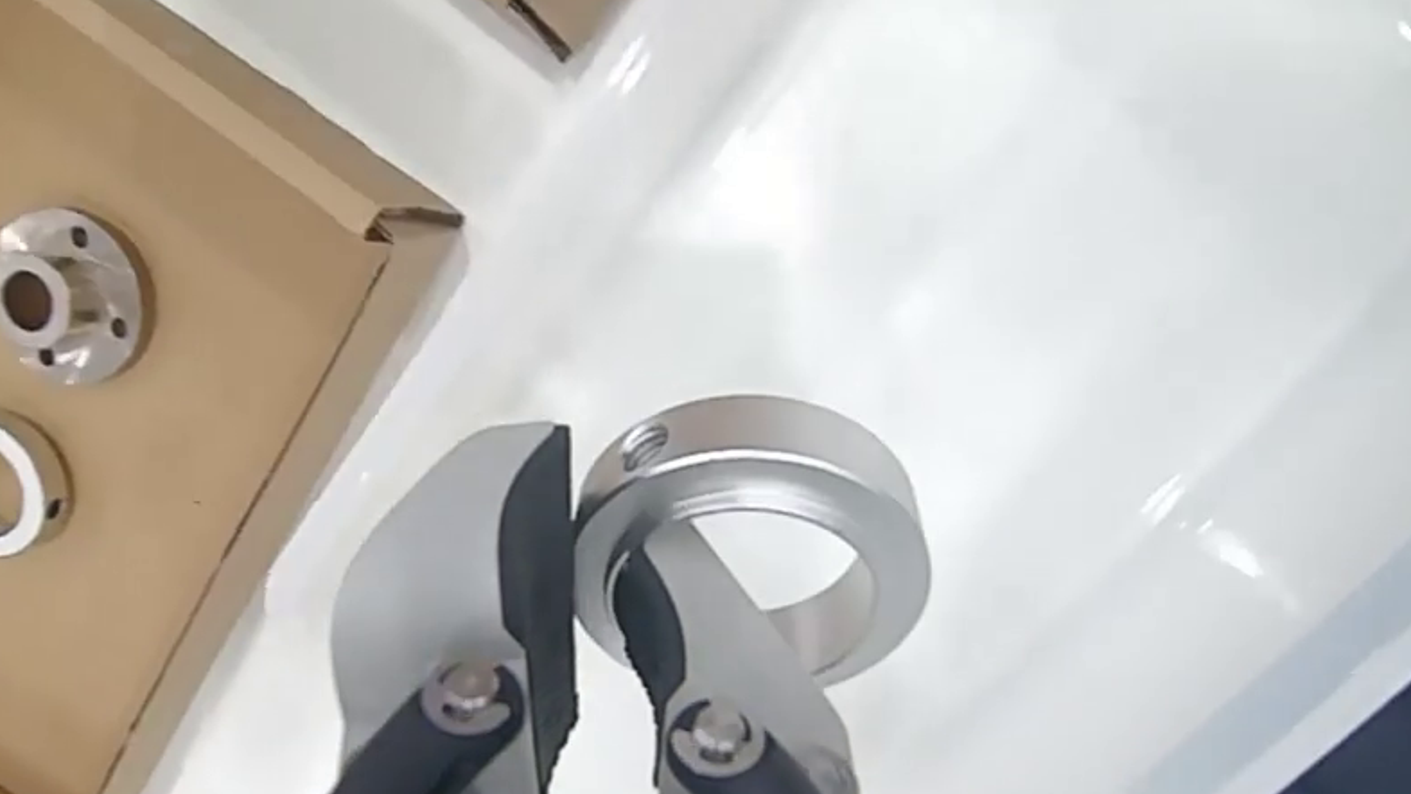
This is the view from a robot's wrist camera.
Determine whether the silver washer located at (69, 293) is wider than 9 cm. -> No.
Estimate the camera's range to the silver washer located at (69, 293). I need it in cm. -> It's about 25.9 cm away.
